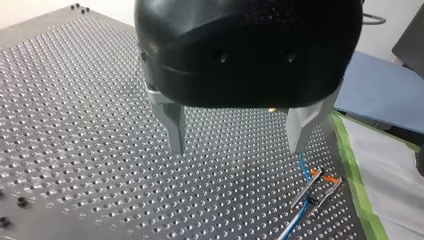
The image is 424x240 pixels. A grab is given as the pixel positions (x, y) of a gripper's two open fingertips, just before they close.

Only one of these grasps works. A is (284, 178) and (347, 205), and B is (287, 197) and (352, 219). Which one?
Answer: A

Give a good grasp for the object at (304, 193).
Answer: [[294, 185], [338, 198]]

